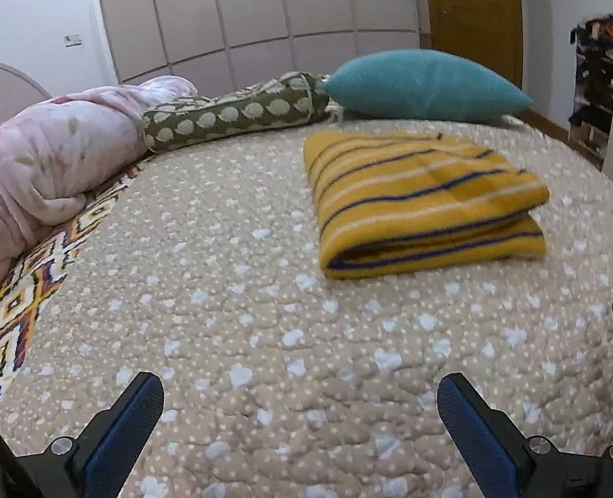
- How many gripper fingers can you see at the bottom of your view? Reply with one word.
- Two
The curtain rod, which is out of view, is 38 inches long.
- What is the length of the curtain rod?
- 38 inches
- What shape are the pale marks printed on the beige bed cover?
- Small hearts
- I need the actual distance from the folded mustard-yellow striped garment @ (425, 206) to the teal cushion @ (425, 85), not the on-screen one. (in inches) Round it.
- 16 inches
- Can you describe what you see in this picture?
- A folded striped cloth lies on a patterned bed in front of some pillows, with a bunched-up blanket to the left and two gripper fingers at the bottom edge.
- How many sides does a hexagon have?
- Six sides
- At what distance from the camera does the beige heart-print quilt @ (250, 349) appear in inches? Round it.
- 9 inches
